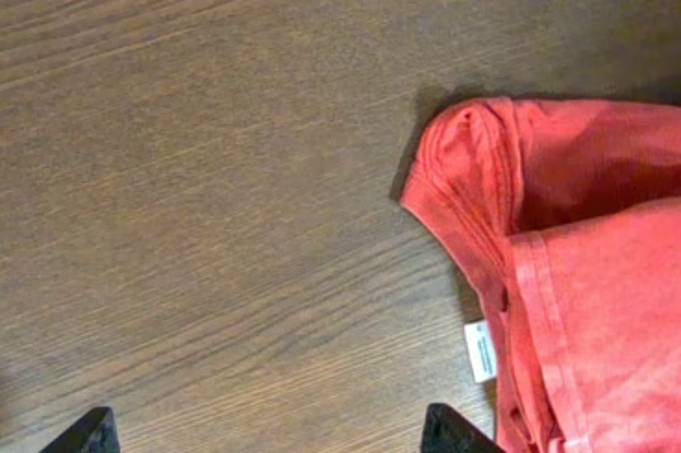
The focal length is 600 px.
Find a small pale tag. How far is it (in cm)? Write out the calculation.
Pixel: (482, 352)
Opposite edges: (475, 321), (487, 379)
Span in the image = √((487 - 475)² + (379 - 321)²) = 59 px
True span ≈ 3.3 cm
Depth = focal length · true span / span in the image = 600 · 3.3 / 59 = 33.6 cm
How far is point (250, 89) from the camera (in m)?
0.289
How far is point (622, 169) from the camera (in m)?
0.306
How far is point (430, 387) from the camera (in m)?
0.321
